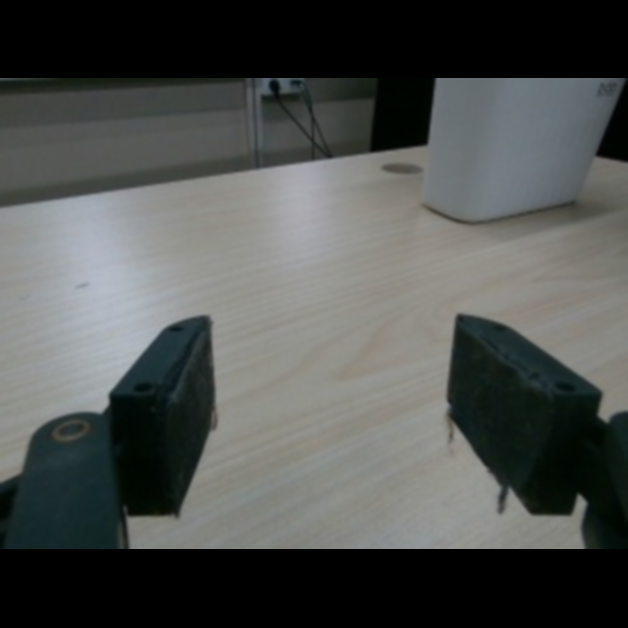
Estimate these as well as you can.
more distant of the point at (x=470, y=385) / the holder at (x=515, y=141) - The holder at (x=515, y=141).
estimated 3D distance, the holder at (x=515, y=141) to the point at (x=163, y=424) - 0.34 meters.
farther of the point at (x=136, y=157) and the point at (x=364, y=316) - The point at (x=136, y=157).
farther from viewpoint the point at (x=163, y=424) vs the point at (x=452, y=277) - The point at (x=452, y=277).
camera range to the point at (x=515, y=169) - 0.33 meters.
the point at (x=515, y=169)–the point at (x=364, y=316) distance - 0.20 meters.
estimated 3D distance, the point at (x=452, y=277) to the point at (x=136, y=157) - 1.44 meters.
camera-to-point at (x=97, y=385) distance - 0.18 meters.
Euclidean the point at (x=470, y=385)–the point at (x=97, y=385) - 0.16 meters.
